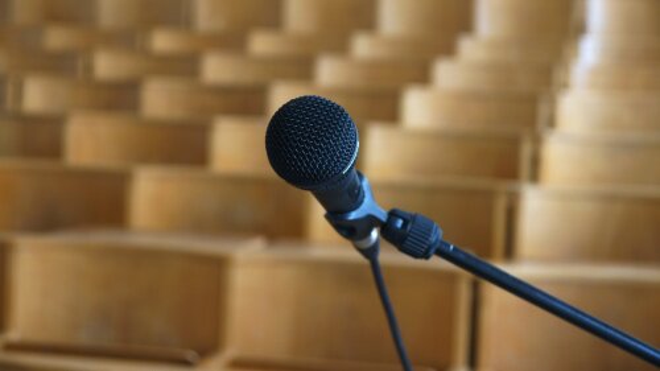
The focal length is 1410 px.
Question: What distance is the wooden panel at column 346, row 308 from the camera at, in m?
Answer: 3.21

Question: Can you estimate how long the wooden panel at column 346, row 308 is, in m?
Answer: 0.54

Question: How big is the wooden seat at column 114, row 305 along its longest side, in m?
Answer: 0.50

